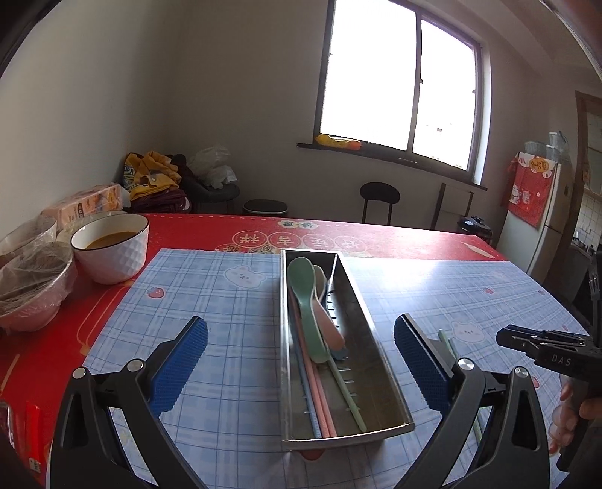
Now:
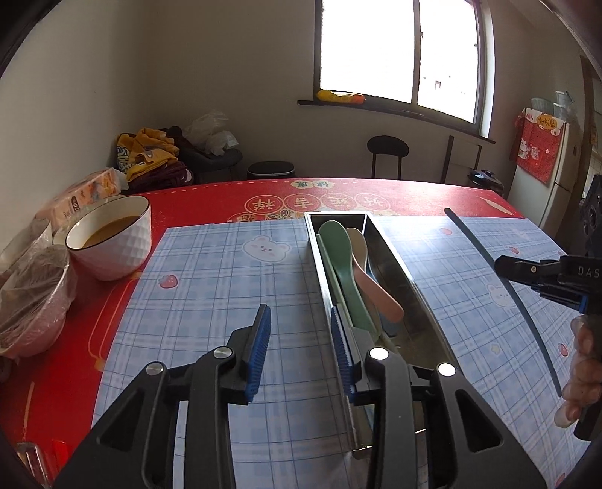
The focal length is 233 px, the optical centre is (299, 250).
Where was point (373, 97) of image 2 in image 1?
[370, 144]
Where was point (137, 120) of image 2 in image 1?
[146, 142]
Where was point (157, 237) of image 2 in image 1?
[151, 254]
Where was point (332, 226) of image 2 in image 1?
[301, 261]
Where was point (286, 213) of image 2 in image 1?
[268, 248]
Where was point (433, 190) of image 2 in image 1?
[414, 235]
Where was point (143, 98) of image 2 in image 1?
[154, 122]
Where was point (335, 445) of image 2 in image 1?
[277, 444]
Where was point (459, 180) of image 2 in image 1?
[449, 227]
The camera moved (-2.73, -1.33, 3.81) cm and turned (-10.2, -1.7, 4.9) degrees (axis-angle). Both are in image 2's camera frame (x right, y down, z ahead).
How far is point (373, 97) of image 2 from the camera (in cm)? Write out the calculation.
Same point in image 1: (370, 144)
Lens distortion: too large to triangulate
Estimated depth ≈ 113.1 cm
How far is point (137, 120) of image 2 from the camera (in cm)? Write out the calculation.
Same point in image 1: (146, 142)
Lens distortion: too large to triangulate
Estimated depth ≈ 73.6 cm
